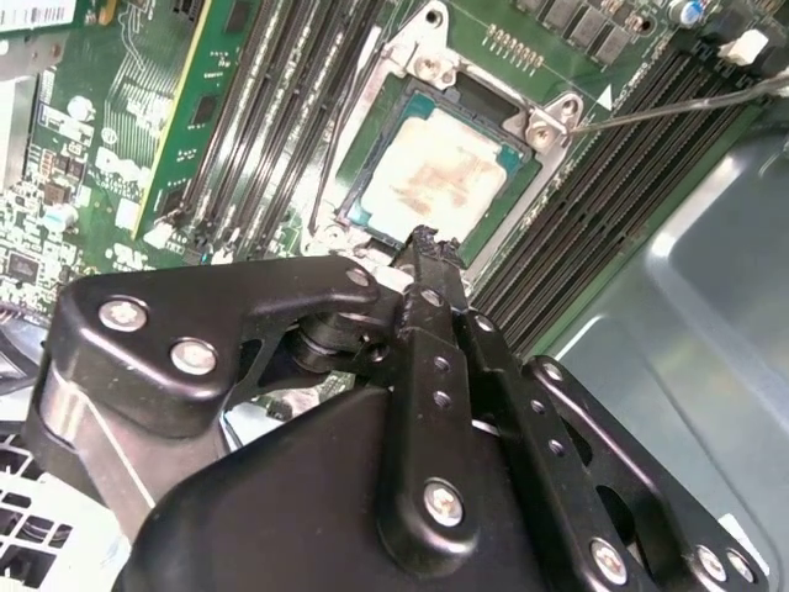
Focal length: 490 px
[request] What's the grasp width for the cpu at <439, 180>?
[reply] Somewhere near 4.3 centimetres.
